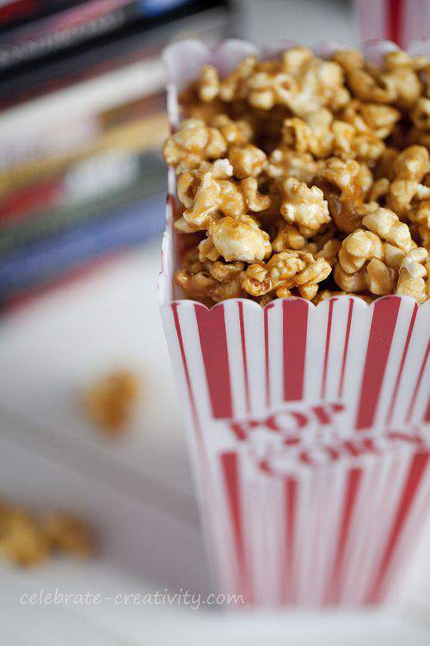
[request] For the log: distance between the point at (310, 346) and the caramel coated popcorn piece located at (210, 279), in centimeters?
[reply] 4.6 cm.
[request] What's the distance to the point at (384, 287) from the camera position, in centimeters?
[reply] 40.4 cm.
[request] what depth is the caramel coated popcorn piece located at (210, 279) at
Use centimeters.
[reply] 41.0 cm.
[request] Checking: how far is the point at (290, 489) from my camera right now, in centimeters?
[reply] 51.9 cm.
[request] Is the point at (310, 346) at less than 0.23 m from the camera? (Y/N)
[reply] N.
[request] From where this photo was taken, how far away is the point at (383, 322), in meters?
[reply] 0.402 m.
